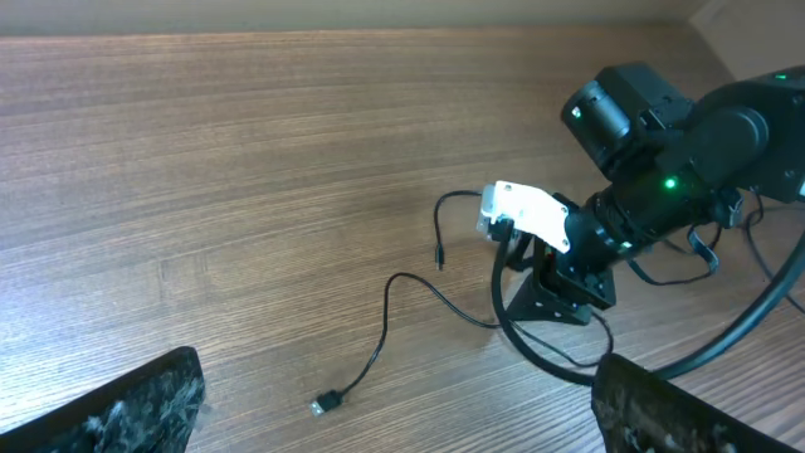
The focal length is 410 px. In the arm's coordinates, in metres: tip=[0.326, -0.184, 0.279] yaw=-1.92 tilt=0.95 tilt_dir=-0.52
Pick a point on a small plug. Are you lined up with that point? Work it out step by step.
Small plug: at (328, 400)
Going straight down, the gripper lands at: (322, 416)
Error right in the picture ≈ 0.004 m
Error up in the picture ≈ 0.012 m
Picture right, in the arm's axes = (cos(yaw), sin(yaw)) = (cos(-1.92), sin(-1.92)) = (-0.342, -0.940)
Picture up, in the arm's axes = (-sin(yaw), cos(yaw)) = (0.940, -0.342)
Move = error right × picture right + error up × picture up = 0.004 × (-0.342, -0.940) + 0.012 × (0.940, -0.342) = (0.010, -0.008) m
New position = tip + move = (0.326, -0.184) + (0.010, -0.008) = (0.336, -0.192) m
Distance to move = √(0.010² + (-0.008)²) = 0.013 m
Lined up (within 0.02 m)? 0.013 < 0.02, so yes
